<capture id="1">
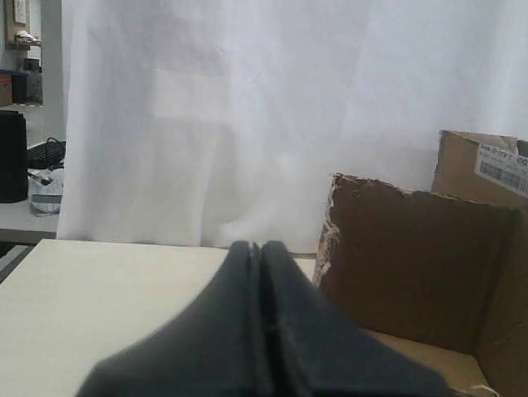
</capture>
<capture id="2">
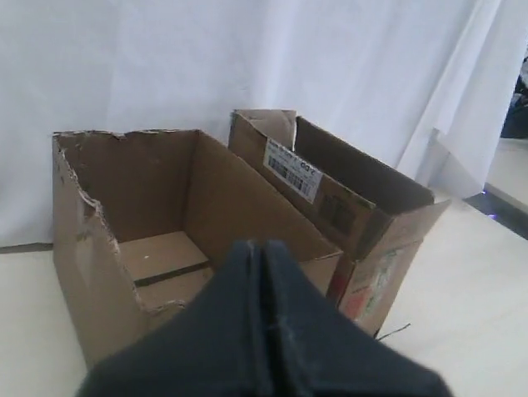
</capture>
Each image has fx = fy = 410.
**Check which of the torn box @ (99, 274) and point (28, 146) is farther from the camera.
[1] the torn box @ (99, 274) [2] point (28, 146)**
2

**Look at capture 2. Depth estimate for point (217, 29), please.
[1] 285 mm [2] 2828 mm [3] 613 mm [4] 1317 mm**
3

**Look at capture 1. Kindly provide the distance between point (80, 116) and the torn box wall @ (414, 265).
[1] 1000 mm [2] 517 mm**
2

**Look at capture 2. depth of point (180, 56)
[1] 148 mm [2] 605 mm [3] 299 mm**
2

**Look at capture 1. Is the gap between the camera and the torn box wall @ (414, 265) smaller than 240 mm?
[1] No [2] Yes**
1

